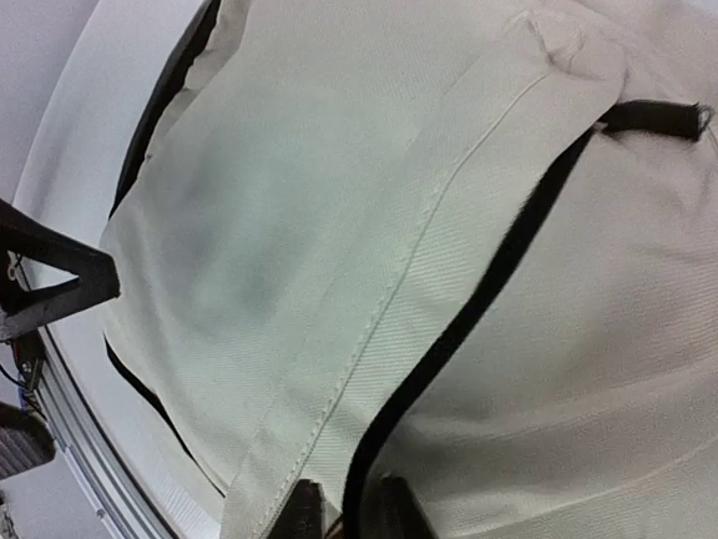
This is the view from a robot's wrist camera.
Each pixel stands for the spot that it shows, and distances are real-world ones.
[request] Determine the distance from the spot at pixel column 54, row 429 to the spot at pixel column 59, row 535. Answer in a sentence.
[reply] As the crow flies, the spot at pixel column 54, row 429 to the spot at pixel column 59, row 535 is 19.9 centimeters.
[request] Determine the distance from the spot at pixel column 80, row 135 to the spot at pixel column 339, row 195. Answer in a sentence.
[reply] As the crow flies, the spot at pixel column 80, row 135 to the spot at pixel column 339, row 195 is 41.5 centimeters.
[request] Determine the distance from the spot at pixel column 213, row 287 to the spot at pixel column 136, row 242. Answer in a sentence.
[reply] As the crow flies, the spot at pixel column 213, row 287 to the spot at pixel column 136, row 242 is 5.4 centimeters.
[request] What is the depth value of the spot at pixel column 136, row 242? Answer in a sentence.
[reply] Seen from the camera, the spot at pixel column 136, row 242 lies at a depth of 18.1 centimeters.
